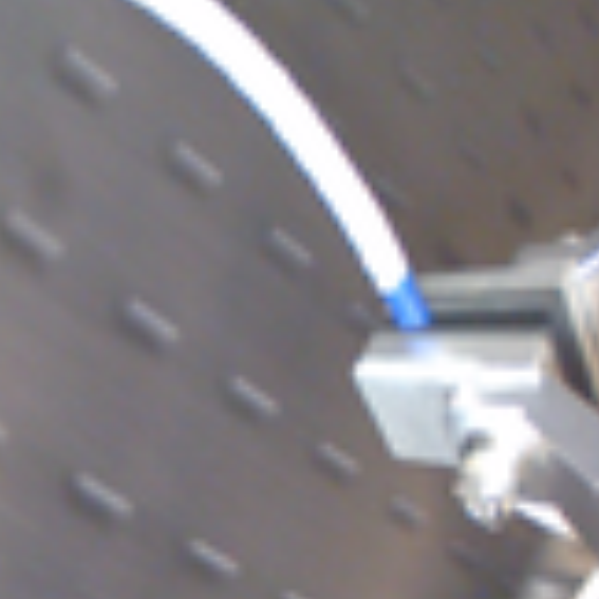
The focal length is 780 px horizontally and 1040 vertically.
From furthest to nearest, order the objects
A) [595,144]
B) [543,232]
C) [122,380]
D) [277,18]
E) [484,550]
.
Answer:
[595,144] > [543,232] > [484,550] > [277,18] > [122,380]

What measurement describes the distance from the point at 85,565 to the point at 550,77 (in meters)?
0.184

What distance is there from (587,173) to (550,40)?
3.6 centimetres

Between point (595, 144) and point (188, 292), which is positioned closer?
point (188, 292)

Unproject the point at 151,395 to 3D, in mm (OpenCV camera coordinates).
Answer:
(-26, 13, 135)

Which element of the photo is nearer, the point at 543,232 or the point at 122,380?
the point at 122,380

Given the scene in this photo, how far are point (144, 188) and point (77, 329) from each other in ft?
0.077

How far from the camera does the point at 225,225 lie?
148 mm

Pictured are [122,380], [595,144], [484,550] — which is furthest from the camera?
[595,144]

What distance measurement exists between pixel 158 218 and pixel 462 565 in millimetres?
106

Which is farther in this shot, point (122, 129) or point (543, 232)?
point (543, 232)

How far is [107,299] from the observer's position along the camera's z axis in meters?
0.131

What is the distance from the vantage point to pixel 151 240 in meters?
0.137

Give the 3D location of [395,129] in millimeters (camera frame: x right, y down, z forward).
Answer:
(23, -31, 184)

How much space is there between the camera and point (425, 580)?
0.182 meters

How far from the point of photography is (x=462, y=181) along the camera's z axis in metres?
0.201

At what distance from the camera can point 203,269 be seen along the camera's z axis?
0.144 meters

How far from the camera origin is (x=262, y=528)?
5.90 inches

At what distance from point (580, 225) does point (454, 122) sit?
2.71 inches

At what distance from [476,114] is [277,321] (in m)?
0.085

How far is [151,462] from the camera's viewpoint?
0.134m

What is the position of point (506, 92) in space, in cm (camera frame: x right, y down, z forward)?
(6.0, -4.5, 21.8)

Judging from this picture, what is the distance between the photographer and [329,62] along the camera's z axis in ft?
0.559
